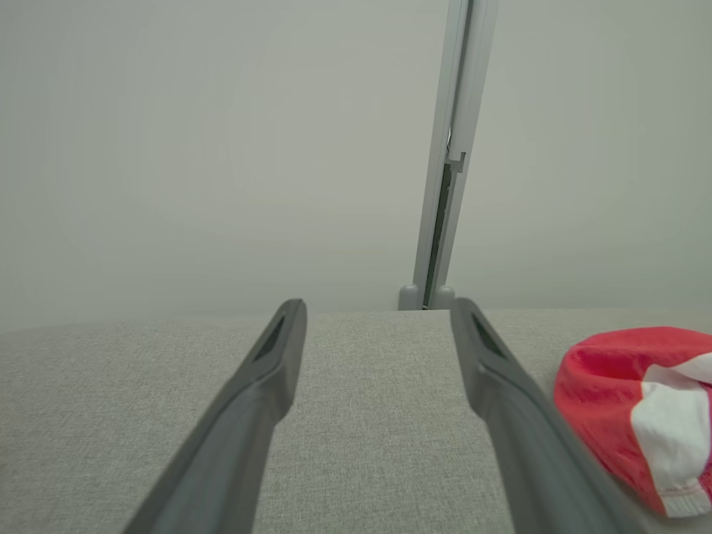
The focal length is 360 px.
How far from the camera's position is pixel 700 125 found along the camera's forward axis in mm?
632

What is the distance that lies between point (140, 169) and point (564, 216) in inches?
30.42

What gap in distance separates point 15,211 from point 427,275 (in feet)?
2.395

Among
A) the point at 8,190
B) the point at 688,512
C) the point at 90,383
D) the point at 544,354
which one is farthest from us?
the point at 8,190

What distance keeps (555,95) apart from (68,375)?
0.755 m

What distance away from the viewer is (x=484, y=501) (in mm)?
199

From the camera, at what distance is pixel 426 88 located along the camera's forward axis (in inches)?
23.51

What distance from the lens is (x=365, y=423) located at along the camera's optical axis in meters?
0.253

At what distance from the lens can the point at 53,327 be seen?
1.297 ft

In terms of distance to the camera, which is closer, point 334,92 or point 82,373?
point 82,373

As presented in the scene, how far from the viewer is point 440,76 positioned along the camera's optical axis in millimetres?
590

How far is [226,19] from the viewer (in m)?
0.538

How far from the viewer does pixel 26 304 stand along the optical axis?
69.2 cm

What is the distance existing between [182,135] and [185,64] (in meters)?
0.101

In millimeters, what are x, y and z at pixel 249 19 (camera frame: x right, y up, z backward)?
(-151, 355, -541)

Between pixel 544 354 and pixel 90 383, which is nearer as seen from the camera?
pixel 90 383

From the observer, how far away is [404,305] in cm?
76.3

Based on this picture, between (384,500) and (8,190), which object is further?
(8,190)

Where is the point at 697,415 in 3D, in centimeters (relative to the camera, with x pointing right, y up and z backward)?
(18.6, -8.1, -17.4)

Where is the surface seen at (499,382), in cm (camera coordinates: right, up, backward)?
(3.0, -2.4, -7.3)

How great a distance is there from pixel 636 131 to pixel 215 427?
2.751ft

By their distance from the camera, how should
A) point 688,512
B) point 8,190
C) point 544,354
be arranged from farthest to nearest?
1. point 8,190
2. point 544,354
3. point 688,512

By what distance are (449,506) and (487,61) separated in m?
0.628
